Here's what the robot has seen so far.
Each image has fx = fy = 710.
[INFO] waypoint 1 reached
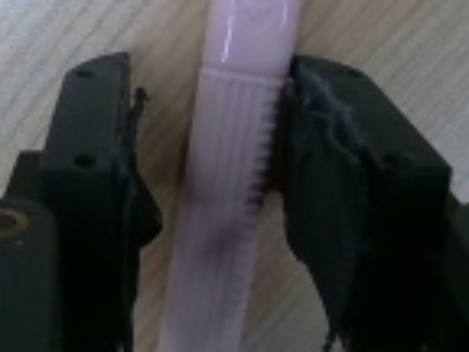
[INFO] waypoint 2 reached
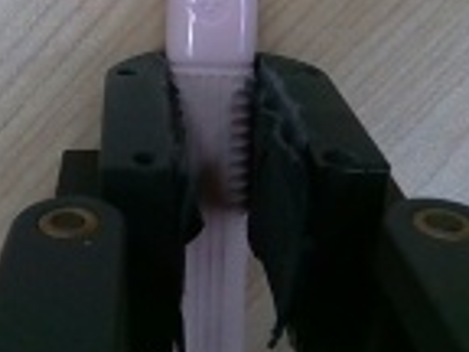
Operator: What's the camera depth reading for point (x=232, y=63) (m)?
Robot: 0.087 metres
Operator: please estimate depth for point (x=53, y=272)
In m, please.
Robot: 0.064 metres
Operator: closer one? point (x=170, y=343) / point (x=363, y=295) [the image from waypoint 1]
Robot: point (x=363, y=295)
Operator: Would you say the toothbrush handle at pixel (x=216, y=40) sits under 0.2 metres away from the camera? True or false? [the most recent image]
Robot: true
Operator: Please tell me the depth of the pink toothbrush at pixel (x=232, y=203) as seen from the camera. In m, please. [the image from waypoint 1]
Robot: 0.106 metres
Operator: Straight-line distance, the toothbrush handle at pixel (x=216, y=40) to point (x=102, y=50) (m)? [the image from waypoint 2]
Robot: 0.024 metres
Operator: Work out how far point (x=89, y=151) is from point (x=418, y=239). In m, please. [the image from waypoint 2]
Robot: 0.048 metres
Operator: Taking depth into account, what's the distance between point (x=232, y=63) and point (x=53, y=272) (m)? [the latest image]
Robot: 0.036 metres
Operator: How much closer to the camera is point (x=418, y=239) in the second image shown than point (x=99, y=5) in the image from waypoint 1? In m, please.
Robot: 0.028 metres
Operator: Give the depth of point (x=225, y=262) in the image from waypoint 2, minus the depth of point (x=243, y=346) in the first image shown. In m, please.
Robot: -0.023 metres
